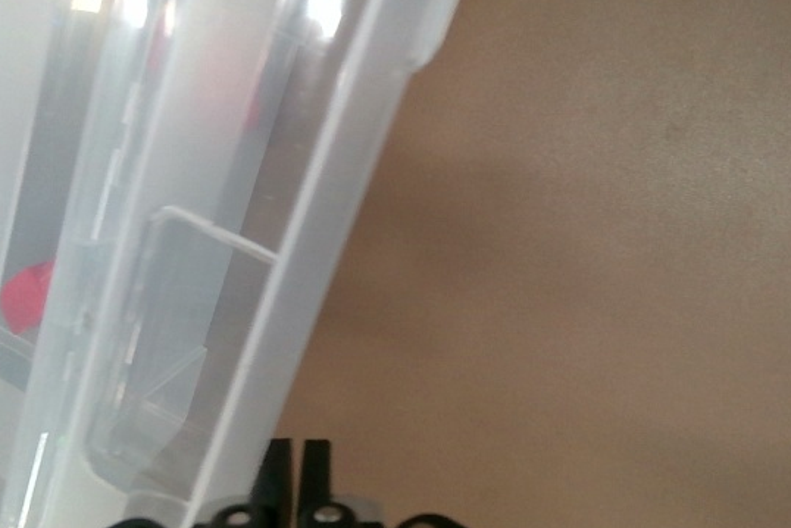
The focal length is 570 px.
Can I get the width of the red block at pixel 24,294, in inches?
0.7 inches

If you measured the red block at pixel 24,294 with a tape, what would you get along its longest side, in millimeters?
26 millimeters

